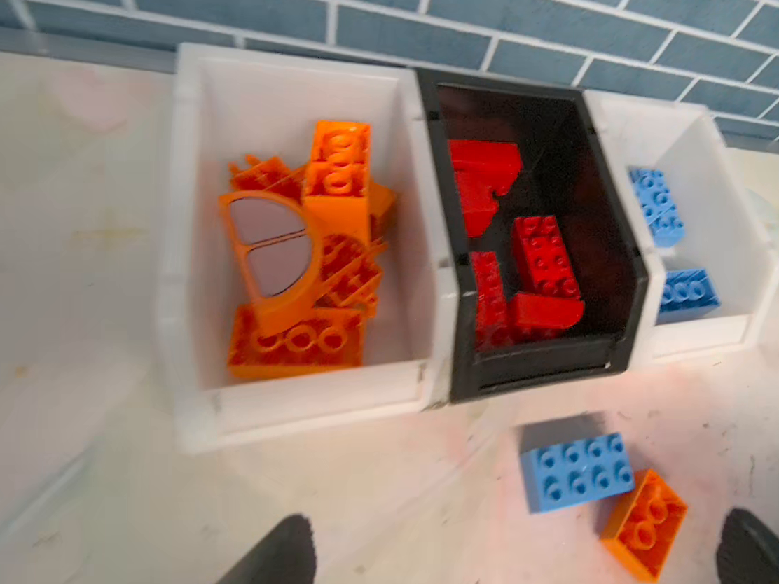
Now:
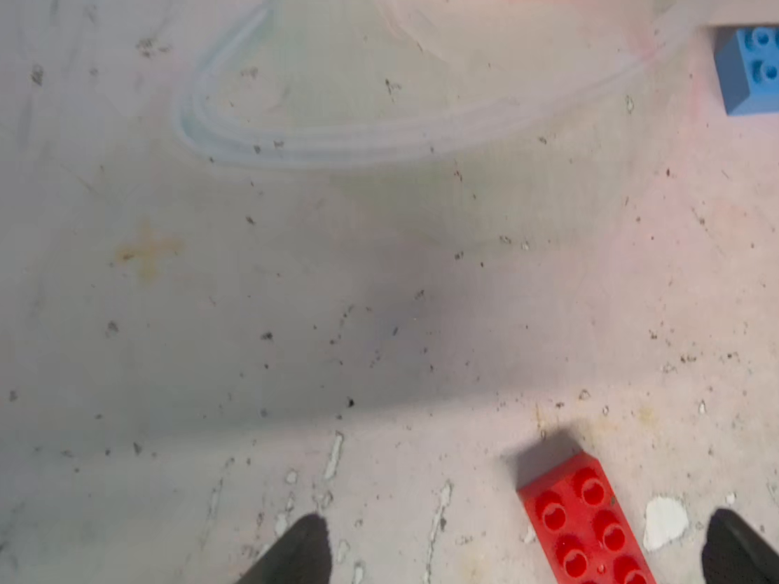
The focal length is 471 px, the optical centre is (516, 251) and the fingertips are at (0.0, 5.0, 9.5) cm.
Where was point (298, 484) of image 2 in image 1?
out of view
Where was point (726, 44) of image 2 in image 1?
[525, 455]
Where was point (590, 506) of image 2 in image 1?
out of view
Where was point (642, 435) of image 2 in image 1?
out of view
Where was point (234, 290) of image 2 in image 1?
out of view
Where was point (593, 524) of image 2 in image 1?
out of view
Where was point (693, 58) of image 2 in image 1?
[502, 459]
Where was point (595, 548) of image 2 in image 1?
out of view
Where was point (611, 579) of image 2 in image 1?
out of view
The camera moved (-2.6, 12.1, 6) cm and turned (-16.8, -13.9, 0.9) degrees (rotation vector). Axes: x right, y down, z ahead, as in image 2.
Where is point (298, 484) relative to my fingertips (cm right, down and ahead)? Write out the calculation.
Match in image 1: out of view, so can't triangulate
Estimated depth ≈ 17.5 cm
Right of the camera ≈ -8.1 cm
Down from the camera ≈ 8.0 cm
Offset = (right, down, depth) − fingertips = (-8.1, 8.0, 17.5) − (0.0, 5.0, 9.5) = (-8.1, 3.0, 8.0) cm
Between the fingers? no
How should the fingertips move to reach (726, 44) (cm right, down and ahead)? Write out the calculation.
Match in image 1: (525, 455)
Lens distortion: small, but non-square pixels can throw off triangulation
Estimated depth ≈ 22.7 cm
Right of the camera ≈ 10.2 cm
Down from the camera ≈ -9.4 cm
Offset = (right, down, depth) − fingertips = (10.2, -9.4, 22.7) − (0.0, 5.0, 9.5) = (10.2, -14.4, 13.2) cm
Between the fingers? no
